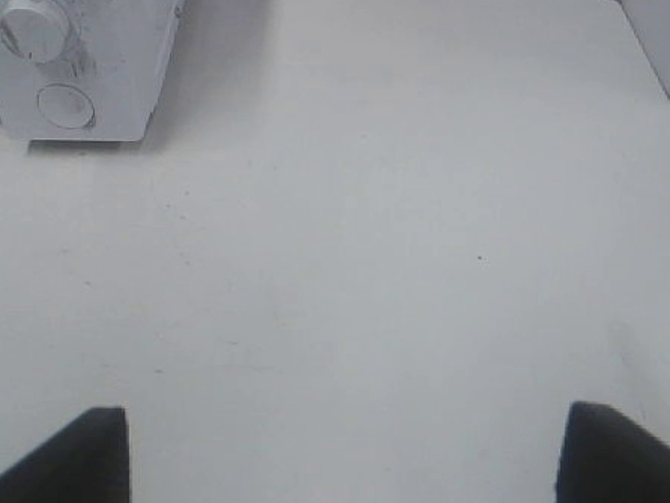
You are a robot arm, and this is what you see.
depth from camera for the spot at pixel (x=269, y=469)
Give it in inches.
14.9 inches.
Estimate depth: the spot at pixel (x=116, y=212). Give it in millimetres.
503 millimetres.
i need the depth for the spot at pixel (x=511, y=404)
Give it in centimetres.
40.5 centimetres.
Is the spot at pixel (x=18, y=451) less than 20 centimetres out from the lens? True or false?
False.
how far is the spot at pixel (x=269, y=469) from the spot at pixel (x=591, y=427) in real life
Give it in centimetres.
29.3 centimetres.
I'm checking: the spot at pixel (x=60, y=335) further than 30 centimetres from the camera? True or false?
True.
